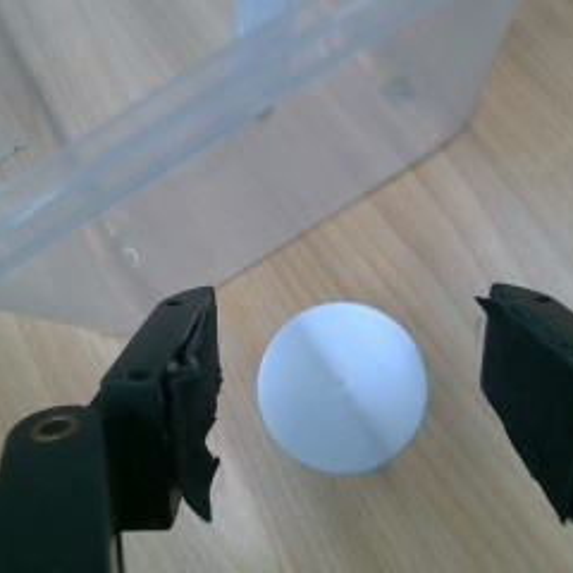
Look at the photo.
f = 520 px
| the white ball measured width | 0.039 m |
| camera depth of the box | 0.205 m |
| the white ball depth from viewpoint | 0.123 m |
